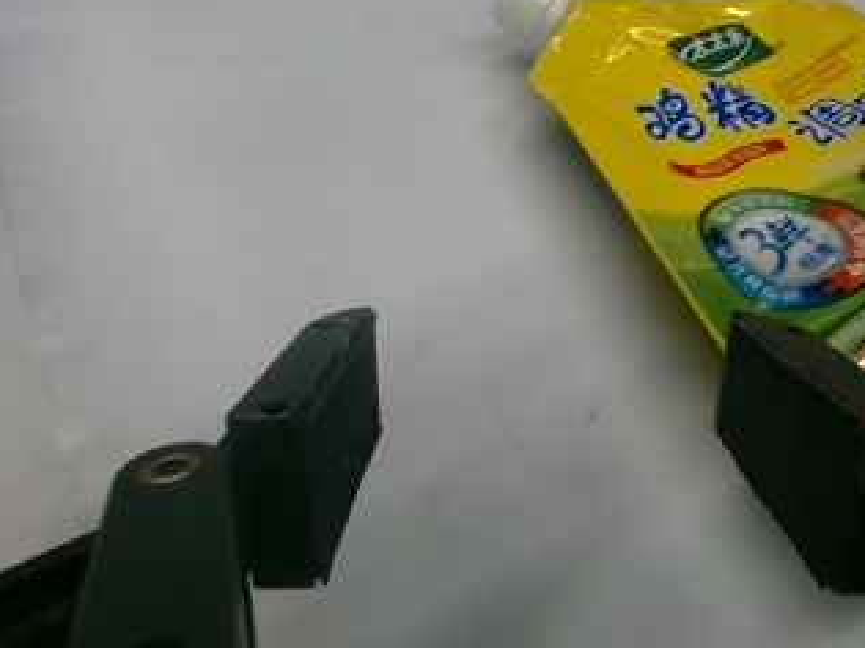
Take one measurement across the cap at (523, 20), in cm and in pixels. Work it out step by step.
True size ~ 2.2 cm
Opposite edges: (495, 20), (564, 20)
Size in the image = 564 - 495 = 69 px
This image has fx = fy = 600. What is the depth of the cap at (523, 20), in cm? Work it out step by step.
Distance = focal length * true size / size in the image = 600 * 2.2 / 69 = 19.1 cm
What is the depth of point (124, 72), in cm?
18.2
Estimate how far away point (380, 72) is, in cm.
19.1
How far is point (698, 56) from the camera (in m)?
0.192
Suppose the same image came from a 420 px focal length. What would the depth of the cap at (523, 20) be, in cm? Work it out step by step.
Distance = focal length * true size / size in the image = 420 * 2.2 / 69 = 13.4 cm
